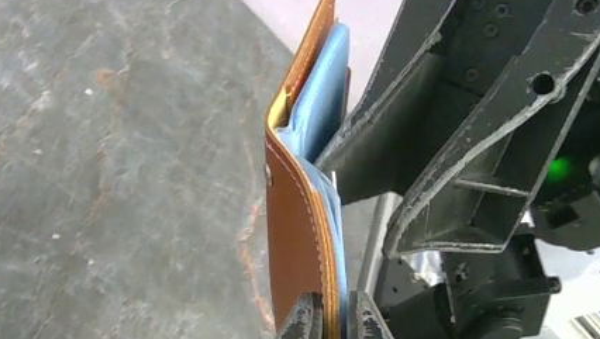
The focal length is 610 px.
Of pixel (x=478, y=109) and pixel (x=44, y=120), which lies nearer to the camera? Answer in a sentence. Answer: That would be pixel (x=478, y=109).
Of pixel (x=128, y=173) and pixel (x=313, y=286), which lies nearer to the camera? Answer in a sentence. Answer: That would be pixel (x=313, y=286).
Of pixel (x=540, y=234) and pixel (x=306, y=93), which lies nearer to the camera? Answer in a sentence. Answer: That would be pixel (x=306, y=93).
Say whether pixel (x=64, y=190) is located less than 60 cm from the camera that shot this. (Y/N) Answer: Y.
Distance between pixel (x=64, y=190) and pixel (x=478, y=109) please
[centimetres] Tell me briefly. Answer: Roughly 26.6 cm in a straight line.
